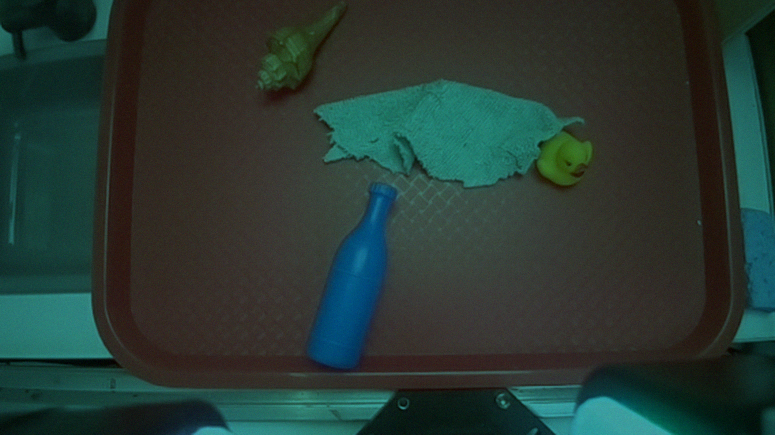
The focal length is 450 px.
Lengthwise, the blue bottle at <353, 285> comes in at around 108 mm.
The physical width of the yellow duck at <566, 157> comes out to 30 mm.
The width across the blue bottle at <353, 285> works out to 30 mm.
